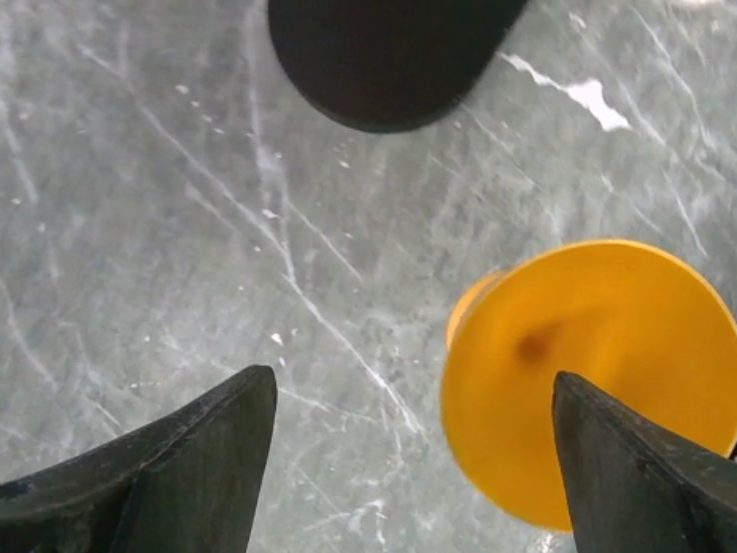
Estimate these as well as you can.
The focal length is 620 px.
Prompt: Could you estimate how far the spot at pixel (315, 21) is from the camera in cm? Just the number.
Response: 32.7

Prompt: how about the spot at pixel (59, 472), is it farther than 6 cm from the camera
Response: yes

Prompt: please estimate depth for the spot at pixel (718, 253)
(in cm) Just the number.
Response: 31.8

